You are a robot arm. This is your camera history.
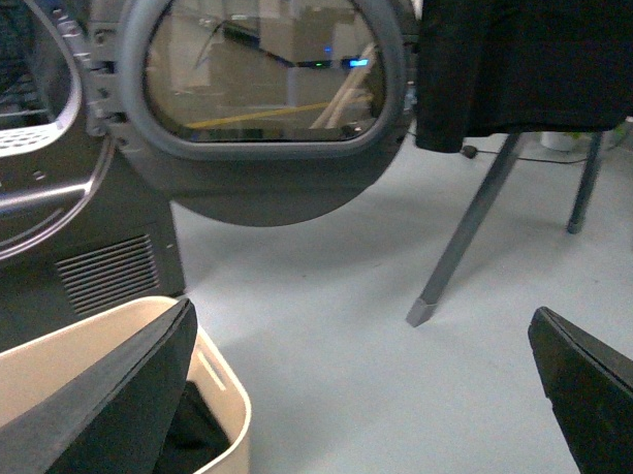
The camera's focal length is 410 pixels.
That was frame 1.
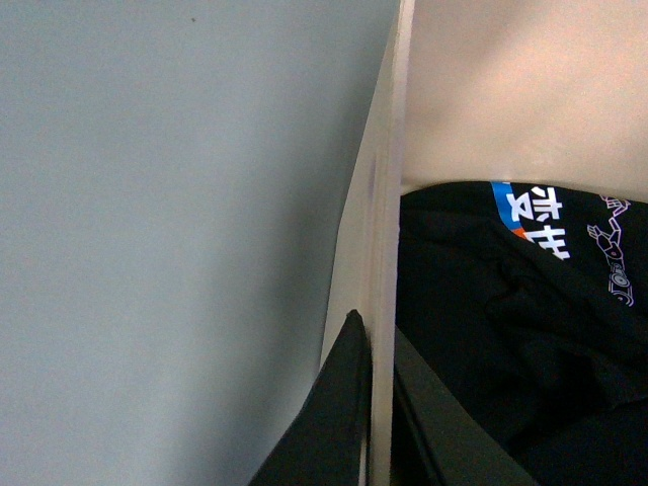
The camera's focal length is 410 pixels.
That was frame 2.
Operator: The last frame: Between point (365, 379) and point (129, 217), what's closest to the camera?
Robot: point (365, 379)
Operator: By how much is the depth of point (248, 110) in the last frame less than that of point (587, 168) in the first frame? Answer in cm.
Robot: 83 cm
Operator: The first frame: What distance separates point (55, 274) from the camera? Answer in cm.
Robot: about 73 cm
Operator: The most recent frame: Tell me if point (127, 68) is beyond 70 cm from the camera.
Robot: no
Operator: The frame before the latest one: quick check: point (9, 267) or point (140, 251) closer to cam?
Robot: point (9, 267)
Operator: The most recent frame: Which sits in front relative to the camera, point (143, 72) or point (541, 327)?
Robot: point (541, 327)
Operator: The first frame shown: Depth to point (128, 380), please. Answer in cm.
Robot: about 7 cm
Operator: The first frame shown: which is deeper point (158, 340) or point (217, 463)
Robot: point (217, 463)
